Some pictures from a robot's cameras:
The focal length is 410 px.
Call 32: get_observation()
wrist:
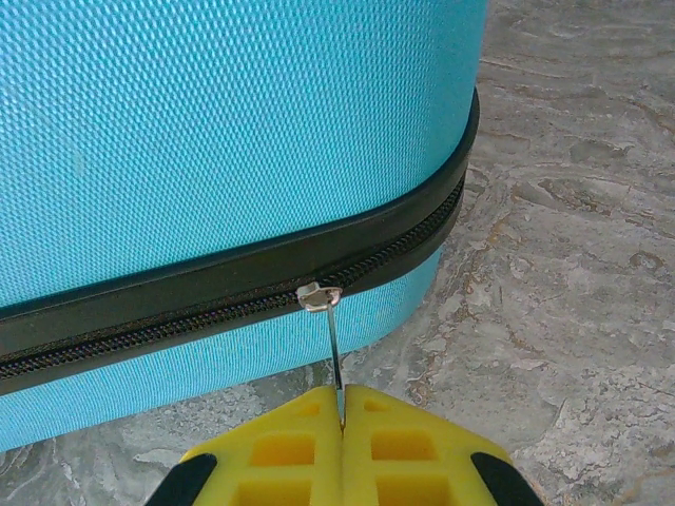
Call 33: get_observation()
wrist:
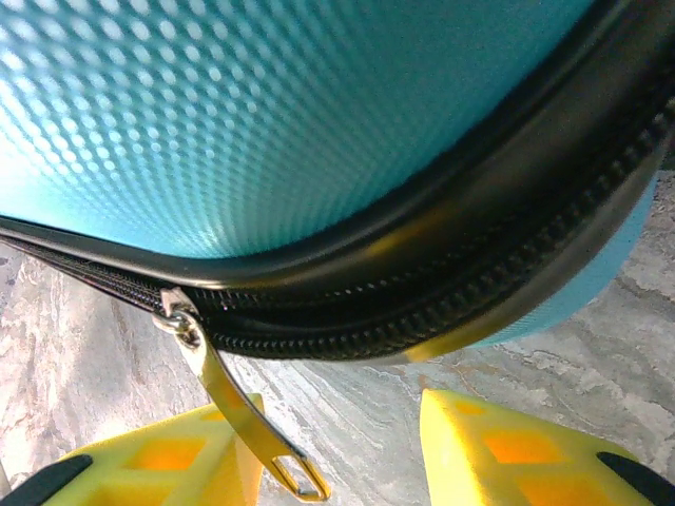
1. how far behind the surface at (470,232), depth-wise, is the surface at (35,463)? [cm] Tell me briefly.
Around 30.8 centimeters, I think.
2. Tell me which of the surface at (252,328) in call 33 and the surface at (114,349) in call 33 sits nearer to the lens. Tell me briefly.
It looks like the surface at (252,328) in call 33 is nearer.
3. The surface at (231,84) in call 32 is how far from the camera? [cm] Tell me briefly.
Around 7.6 centimeters.
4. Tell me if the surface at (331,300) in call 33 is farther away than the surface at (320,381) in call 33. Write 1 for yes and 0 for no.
0
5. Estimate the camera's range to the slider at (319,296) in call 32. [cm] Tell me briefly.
It's 11.6 centimeters away.
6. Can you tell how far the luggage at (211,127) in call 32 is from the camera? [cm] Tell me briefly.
8.1 centimeters from the camera.
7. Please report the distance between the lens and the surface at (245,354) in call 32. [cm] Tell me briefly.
The surface at (245,354) in call 32 sits about 14.4 centimeters away.
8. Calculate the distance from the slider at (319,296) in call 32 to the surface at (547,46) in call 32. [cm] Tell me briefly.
Approximately 30.8 centimeters.
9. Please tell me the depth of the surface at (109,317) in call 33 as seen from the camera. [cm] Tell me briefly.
Roughly 34.1 centimeters from the viewpoint.
